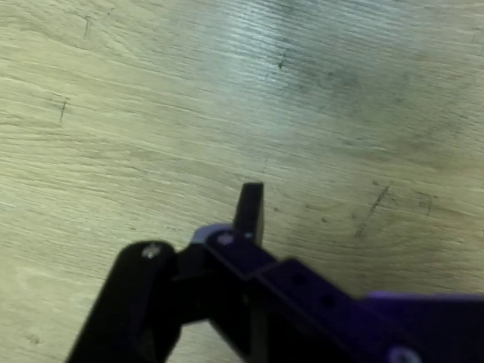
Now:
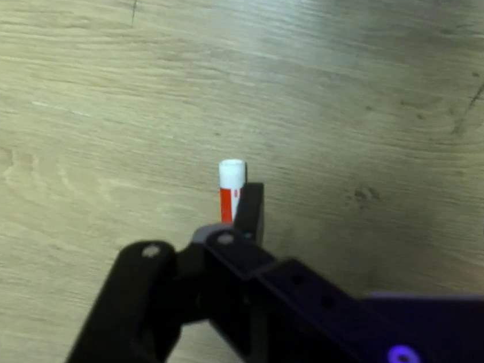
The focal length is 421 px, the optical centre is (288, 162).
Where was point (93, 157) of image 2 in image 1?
[13, 245]
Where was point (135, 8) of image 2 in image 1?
[63, 110]
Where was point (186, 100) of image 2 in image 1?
[105, 195]
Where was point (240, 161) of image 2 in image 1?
hidden
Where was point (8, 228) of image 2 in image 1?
out of view
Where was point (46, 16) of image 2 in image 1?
out of view
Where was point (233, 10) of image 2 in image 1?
[153, 115]
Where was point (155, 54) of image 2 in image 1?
[79, 152]
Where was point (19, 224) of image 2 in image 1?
out of view
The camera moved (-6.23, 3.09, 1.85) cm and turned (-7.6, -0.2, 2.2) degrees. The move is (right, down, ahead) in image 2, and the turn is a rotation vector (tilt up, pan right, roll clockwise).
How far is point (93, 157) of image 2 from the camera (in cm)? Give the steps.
In image 1: (13, 245)
Lens distortion: small
Without the rotation = (13, 245) rotated by (7.6, 0.2, -2.2) degrees = (22, 198)
Disparity in x = 22 - 93 = -71 px
Pixels from centre = 22 - 288 = -266 px
Depth = (focal length * move right - pixels from centre * move ahead) / disparity = (421 * (-6.23) - (-266) * 1.85) / (-71) = (-2622.83 - (-492.1)) / (-71) = -2130.73 / (-71) = 30.0 cm
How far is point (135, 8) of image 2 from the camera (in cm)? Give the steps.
In image 1: (63, 110)
Lens distortion: small
Without the rotation = (63, 110) rotated by (7.6, 0.2, -2.2) degrees = (56, 61)
Disparity in x = 56 - 135 = -79 px
Pixels from centre = 56 - 288 = -232 px
Depth = (focal length * move right - pixels from centre * move ahead) / disparity = (421 * (-6.23) - (-232) * 1.85) / (-79) = (-2622.83 - (-429.2)) / (-79) = -2193.63 / (-79) = 27.8 cm
